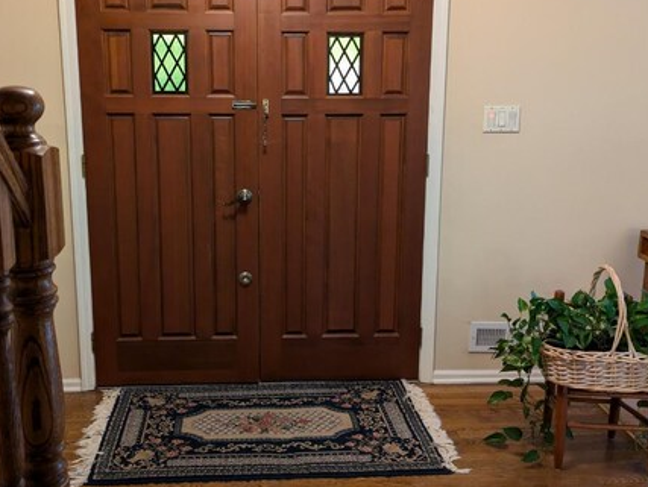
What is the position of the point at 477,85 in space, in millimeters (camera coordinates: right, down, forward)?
(666, -691, 2962)

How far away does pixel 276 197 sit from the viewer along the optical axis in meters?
2.97

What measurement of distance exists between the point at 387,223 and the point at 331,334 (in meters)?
0.58

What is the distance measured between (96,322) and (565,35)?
7.97ft

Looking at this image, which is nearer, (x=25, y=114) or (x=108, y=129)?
(x=25, y=114)

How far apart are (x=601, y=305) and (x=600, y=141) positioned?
891 mm

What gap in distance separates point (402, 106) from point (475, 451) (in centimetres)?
145

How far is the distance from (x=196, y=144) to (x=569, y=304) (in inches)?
64.5

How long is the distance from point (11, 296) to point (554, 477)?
2.13m

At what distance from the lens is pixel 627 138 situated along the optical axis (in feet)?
10.1

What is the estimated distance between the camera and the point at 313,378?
3.18 m

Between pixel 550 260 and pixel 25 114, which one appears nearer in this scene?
pixel 25 114

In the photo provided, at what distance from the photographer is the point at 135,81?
2.77 metres

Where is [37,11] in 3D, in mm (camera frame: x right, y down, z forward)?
(-1188, -962, 2667)

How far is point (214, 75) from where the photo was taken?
281 centimetres

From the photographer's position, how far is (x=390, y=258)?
122 inches

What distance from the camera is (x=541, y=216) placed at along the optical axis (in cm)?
313

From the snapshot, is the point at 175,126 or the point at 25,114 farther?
the point at 175,126

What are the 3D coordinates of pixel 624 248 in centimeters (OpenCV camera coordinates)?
(138, 2, 321)

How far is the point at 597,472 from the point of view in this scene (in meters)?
2.55

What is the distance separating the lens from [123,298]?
299 cm
